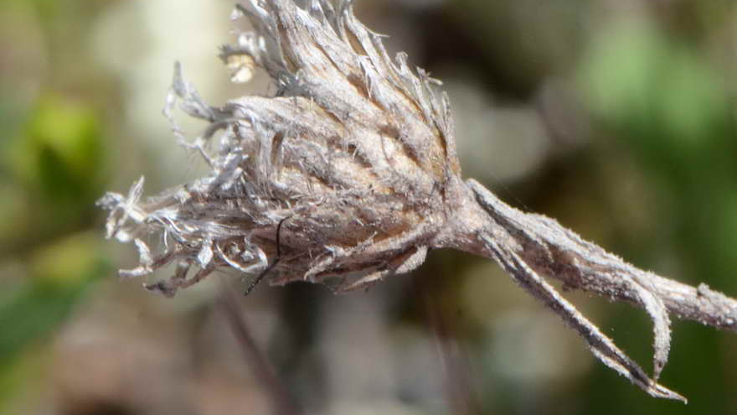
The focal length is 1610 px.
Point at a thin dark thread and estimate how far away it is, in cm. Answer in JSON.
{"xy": [273, 262], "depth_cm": 5.9}
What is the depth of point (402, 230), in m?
0.058
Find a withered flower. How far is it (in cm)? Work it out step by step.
Location: (334, 155)
Edges: (177, 68), (674, 395)
Span in the image = √((674 - 177)² + (395 - 68)²) = 595 px
Actual span ≈ 2.2 cm
Distance from the camera = focal length × actual span / span in the image = 1610 × 2.2 / 595 = 6.0 cm
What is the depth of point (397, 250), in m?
0.058
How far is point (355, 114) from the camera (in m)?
0.058
